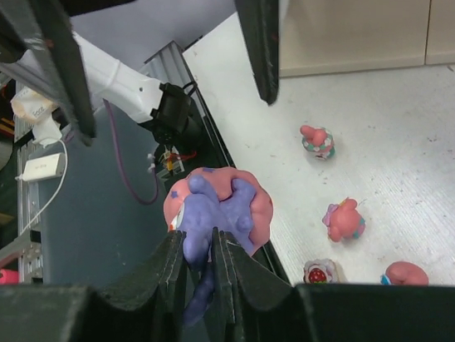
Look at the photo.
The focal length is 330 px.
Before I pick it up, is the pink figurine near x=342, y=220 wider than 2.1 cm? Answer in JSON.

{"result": true}

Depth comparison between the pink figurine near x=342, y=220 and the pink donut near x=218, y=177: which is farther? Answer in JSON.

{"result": "pink figurine"}

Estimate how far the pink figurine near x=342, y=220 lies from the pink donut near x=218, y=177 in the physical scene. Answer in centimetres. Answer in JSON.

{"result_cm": 28.5}

